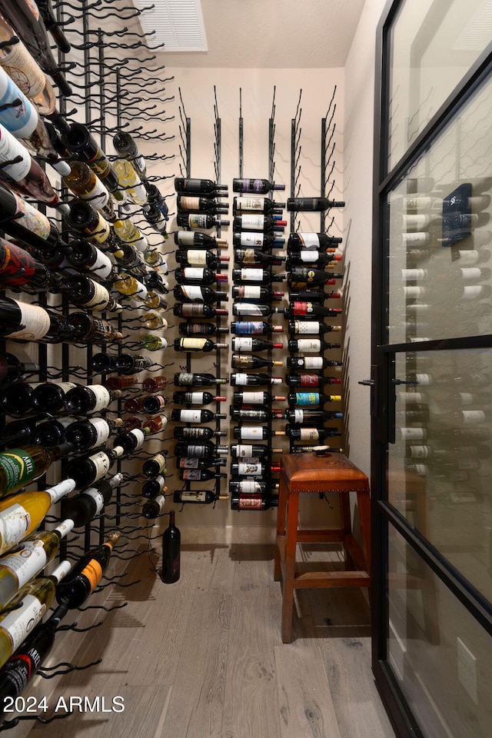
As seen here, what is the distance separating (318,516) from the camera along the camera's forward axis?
2188 millimetres

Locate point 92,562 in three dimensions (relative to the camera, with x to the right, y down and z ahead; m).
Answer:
(-0.52, 0.65, 1.16)

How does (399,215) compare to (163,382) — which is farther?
(163,382)

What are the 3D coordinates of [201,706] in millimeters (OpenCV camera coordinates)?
(-146, 1117, 1144)

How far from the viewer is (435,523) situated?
3.12 ft

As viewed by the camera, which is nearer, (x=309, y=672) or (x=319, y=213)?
(x=309, y=672)

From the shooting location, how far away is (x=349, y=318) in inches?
81.2

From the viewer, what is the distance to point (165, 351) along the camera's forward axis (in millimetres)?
2170

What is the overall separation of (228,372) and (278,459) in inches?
24.8

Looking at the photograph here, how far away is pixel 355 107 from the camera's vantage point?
1.94 meters

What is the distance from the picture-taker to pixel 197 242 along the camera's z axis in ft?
6.59

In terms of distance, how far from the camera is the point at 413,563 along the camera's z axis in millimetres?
1064

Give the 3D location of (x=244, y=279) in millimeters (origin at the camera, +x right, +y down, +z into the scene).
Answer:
(-11, -516, 1987)

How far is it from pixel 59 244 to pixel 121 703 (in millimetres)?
1497

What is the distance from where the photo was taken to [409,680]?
42.4 inches

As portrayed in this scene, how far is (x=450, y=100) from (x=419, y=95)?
11.2 inches

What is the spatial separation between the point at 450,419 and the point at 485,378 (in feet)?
0.57

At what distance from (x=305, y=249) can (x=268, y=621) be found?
6.12ft

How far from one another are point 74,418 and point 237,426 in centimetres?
106

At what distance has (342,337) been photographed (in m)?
2.19
